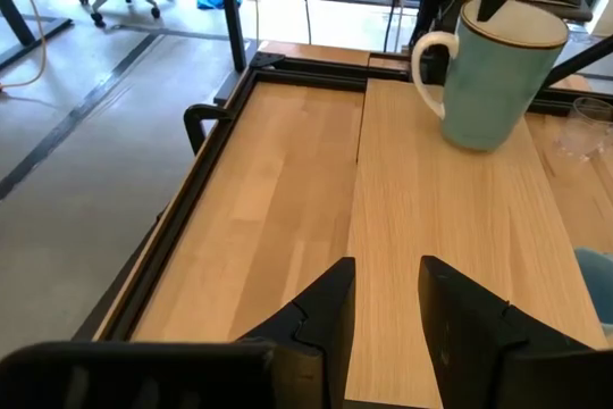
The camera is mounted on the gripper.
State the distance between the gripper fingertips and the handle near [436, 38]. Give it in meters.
0.295 m.
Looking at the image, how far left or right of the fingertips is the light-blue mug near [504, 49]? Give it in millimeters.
Right 113 mm.
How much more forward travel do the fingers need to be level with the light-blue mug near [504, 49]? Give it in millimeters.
234 mm.
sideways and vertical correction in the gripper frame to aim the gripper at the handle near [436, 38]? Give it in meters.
Right 0.064 m, up 0.087 m.
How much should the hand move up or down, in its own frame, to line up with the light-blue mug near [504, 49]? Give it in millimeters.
Up 76 mm.
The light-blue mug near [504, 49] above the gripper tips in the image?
Yes.
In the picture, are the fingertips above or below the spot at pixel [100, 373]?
Above.
